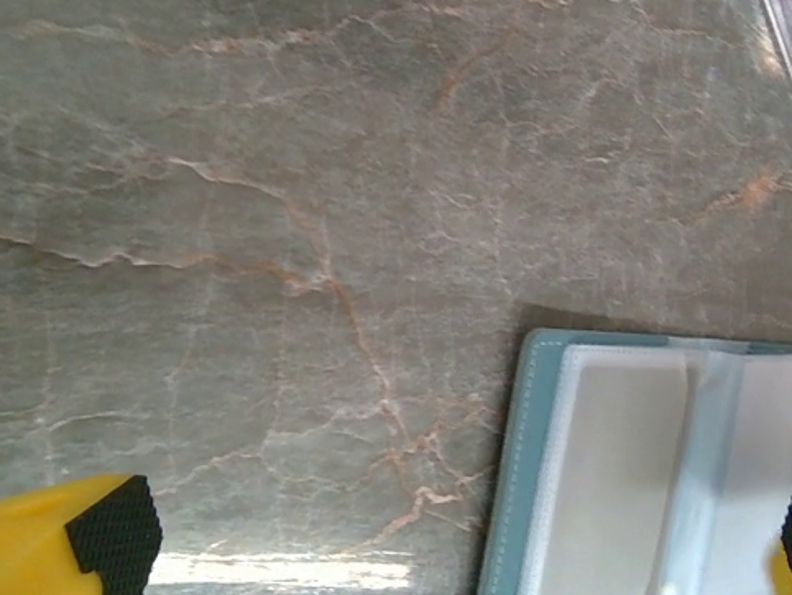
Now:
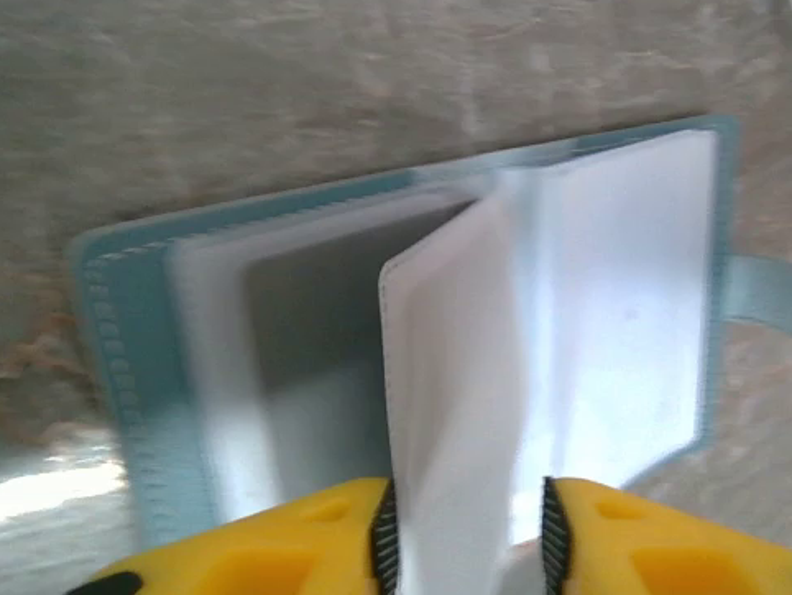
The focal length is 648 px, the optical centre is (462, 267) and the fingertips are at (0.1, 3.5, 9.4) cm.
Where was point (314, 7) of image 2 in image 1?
[595, 273]
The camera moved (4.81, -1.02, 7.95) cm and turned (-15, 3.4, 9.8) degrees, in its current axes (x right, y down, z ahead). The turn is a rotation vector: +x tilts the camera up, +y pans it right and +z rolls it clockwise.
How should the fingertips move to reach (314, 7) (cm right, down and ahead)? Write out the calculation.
Same point in image 1: (595, 273)
Lens distortion: small
Corrected for the turn = (595, 273) rotated by (15, -3.4, -9.8) degrees = (544, 81)
Disparity in x = 544 - 314 = 230 px
Pixels from centre = 544 - 462 = 82 px
Depth = (focal length * move right - pixels from centre * move ahead) / disparity = (648 * 4.81 - 82 * 7.95) / 230 = (3116.88 - 651.9) / 230 = 2464.98 / 230 = 10.7 cm
Right of the camera = (x - centre x) * depth / focal length = (314 - 462) * 10.7 / 648 = -2.4 cm
Down from the camera = (y - centre y) * depth / focal length = (7 - 267) * 10.7 / 648 = -4.3 cm
From the fingertips = (right, down, depth) - fingertips = (-2.4, -4.3, 10.7) - (0.1, 3.5, 9.4) = (-2.5, -7.8, 1.3) cm
Between the fingers? no
